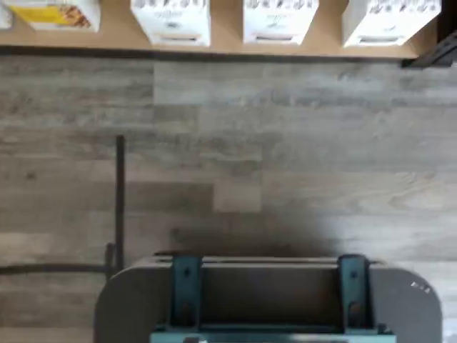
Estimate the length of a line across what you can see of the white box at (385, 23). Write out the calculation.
Actual size: about 16.0 cm
Edge pixels: (343, 23), (427, 23)
Size in pixels = 427 - 343 = 84 px
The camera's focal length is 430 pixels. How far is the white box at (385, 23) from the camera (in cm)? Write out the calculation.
Distance from the camera = focal length * actual size / size in pixels = 430 * 16.0 / 84 = 81.9 cm
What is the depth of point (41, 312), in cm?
95.8
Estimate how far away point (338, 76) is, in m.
0.959
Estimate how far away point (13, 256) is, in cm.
96.1
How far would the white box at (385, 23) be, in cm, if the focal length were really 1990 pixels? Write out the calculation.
Distance from the camera = focal length * actual size / size in pixels = 1990 * 16.0 / 84 = 379.0 cm
